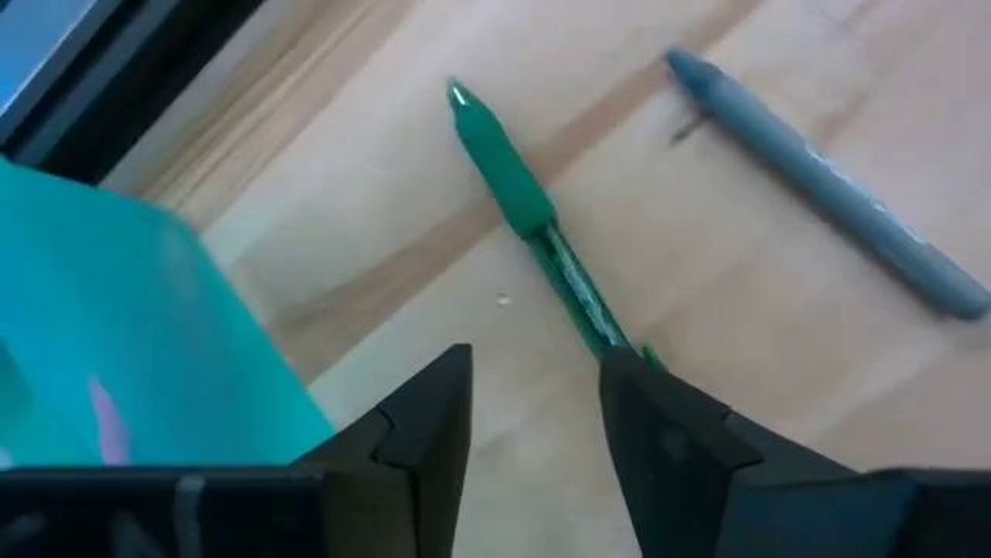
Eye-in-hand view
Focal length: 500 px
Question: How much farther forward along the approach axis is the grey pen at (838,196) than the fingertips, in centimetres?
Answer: About 1.8 cm, forward only.

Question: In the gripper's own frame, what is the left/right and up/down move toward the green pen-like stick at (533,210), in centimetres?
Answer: Aligning the claw with the green pen-like stick at (533,210) in the gripper's own frame takes 0.1 cm left and 2.9 cm up.

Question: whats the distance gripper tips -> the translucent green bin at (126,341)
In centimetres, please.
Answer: The translucent green bin at (126,341) is 9.1 cm away.

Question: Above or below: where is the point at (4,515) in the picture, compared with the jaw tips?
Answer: The point at (4,515) appears below the jaw tips in the picture.

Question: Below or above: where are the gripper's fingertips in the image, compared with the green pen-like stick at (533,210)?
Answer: The gripper's fingertips appear below the green pen-like stick at (533,210) in the image.

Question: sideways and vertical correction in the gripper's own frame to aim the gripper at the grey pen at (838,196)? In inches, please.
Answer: To line the gripper up with the grey pen at (838,196) in its own frame, it should move 2.7 in right and 1.4 in up.

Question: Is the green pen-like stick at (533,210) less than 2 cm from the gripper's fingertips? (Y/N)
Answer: N

